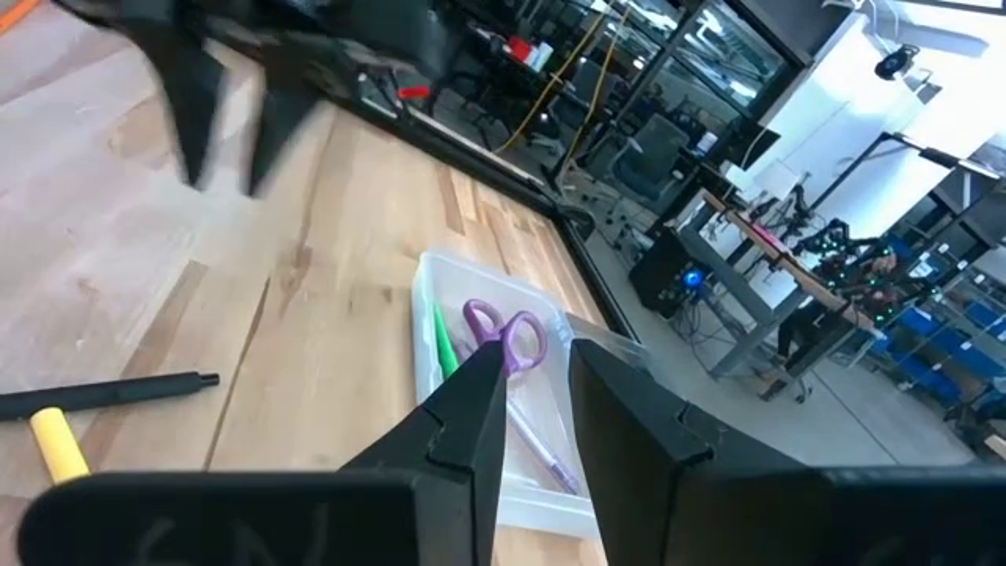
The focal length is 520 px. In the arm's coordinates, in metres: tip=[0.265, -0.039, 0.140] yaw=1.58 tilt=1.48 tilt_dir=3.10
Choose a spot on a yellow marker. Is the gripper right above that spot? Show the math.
Yellow marker: pixel (51, 426)
Going straight down, the gripper lands: below the picture
Offset right in the picture ≈ -0.119 m
Offset up in the picture ≈ 0.053 m
Picture right, in the arm's axes = (cos(yaw), sin(yaw)) = (cos(1.58), sin(1.58)) = (-0.009, 1.000)
Picture up, in the arm's axes = (-sin(yaw), cos(yaw)) = (-1.000, -0.009)
Move = offset right × picture right + offset up × picture up = -0.119 × (-0.009, 1.000) + 0.053 × (-1.000, -0.009) = (-0.052, -0.119) m
Target = tip + move = (0.265, -0.039) + (-0.052, -0.119) = (0.213, -0.158) m
Distance to move = √((-0.052)² + (-0.119)²) = 0.130 m
Lined up (within 0.02 m)? 0.130 ≥ 0.02, so no
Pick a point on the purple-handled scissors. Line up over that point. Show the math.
Purple-handled scissors: pixel (505, 327)
Going straight down, the gripper lands: below the picture
Offset right in the picture ≈ 0.071 m
Offset up in the picture ≈ 0.262 m
Picture right, in the arm's axes = (cos(yaw), sin(yaw)) = (cos(1.58), sin(1.58)) = (-0.009, 1.000)
Picture up, in the arm's axes = (-sin(yaw), cos(yaw)) = (-1.000, -0.009)
Move = offset right × picture right + offset up × picture up = 0.071 × (-0.009, 1.000) + 0.262 × (-1.000, -0.009) = (-0.263, 0.069) m
Target = tip + move = (0.265, -0.039) + (-0.263, 0.069) = (0.002, 0.030) m
Distance to move = √((-0.263)² + 0.069²) = 0.272 m
Lined up to begin with (within 0.02 m)? 0.272 ≥ 0.02, so no
